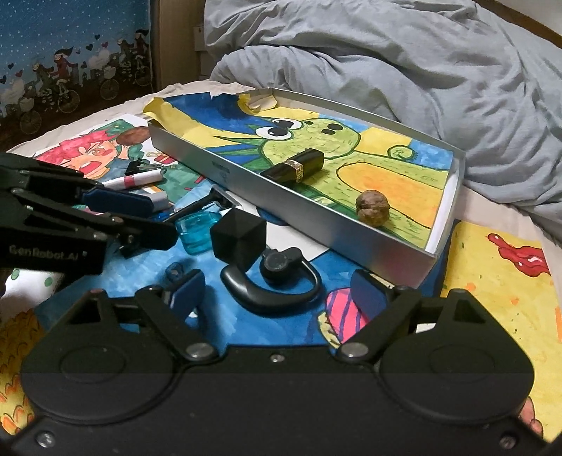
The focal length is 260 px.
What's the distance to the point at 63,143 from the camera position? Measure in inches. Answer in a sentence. The range from the camera to the point at 63,143 is 12.2 inches.
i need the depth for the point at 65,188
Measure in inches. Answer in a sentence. From the lens, the point at 65,188 is about 5.2 inches away.
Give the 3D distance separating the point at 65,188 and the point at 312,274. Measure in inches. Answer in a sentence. The point at 65,188 and the point at 312,274 sit about 6.9 inches from each other.
